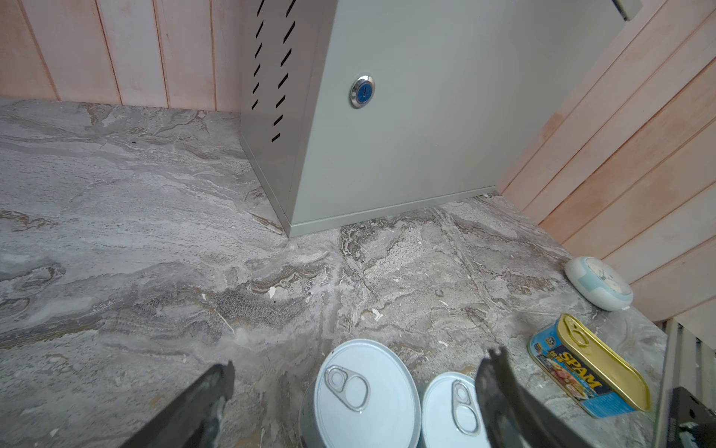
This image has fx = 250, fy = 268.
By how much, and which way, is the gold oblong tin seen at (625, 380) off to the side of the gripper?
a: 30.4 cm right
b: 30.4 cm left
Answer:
a
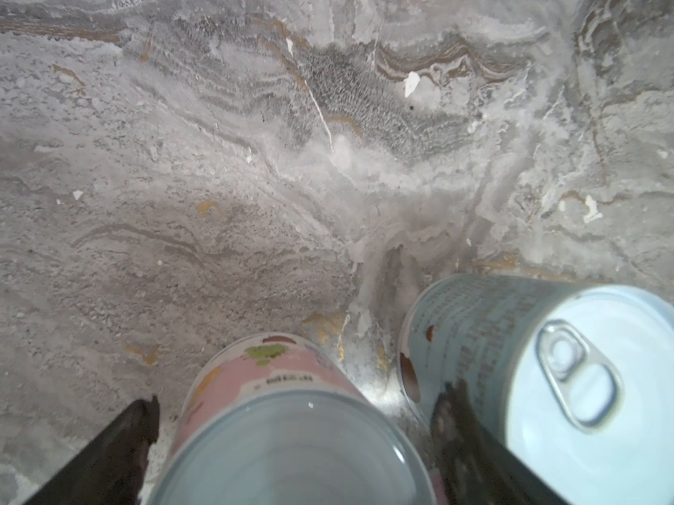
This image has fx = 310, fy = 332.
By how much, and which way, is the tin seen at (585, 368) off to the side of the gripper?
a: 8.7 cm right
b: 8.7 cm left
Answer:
a
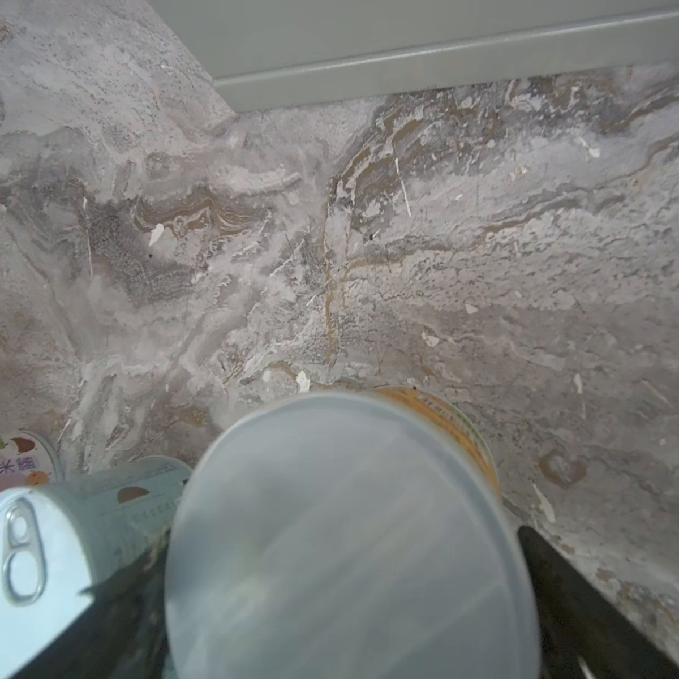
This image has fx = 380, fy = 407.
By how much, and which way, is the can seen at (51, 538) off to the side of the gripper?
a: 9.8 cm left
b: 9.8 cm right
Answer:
a
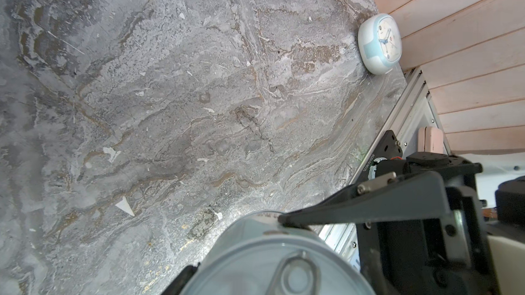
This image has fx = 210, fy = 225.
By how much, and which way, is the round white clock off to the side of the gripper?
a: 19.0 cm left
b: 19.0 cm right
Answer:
b
